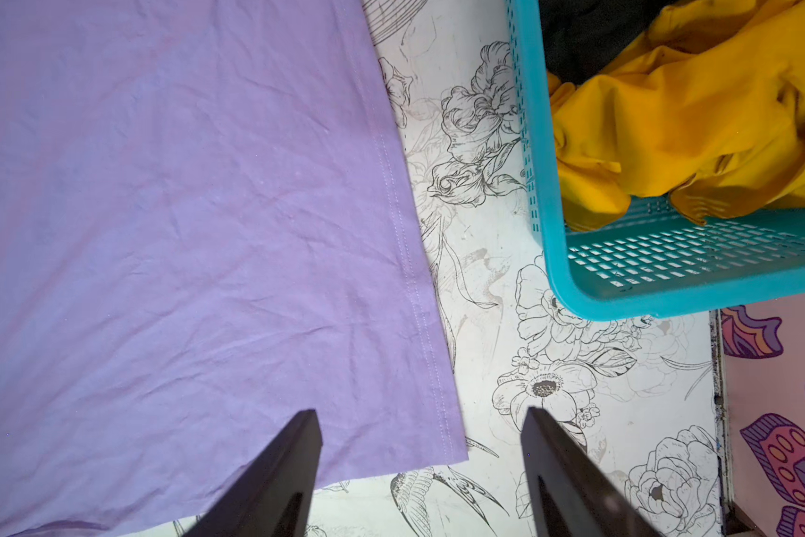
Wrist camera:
Which horizontal way, in image terms, does the black shirt located at (598,14) need to be moved to align with the gripper?
[A] left [B] right

A

Judging by the camera view, is the mustard-yellow shirt located at (687,107) farther away than 10 centimeters from the gripper's fingertips, straight-line?
[A] No [B] Yes

B

Assuming the fingertips can cover 9 centimeters in a straight line, is the teal lattice basket located at (662,285) too far for them to reach?
[A] Yes [B] No

A

Does the mustard-yellow shirt located at (687,107) need to move down or up in the image so that it reaches the black shirt located at (598,14)?
[A] up [B] down

A

